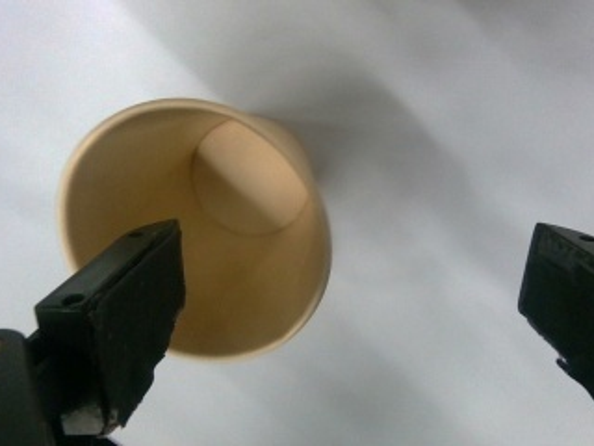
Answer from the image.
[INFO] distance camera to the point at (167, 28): 16.7cm
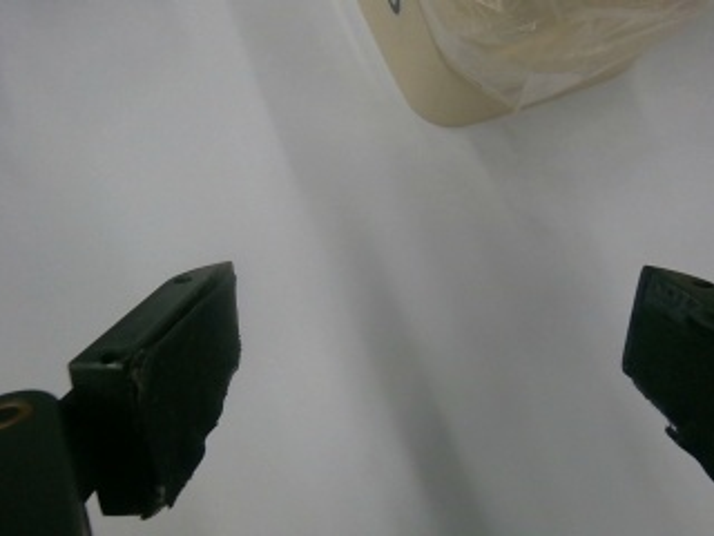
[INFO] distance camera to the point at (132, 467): 6.8cm
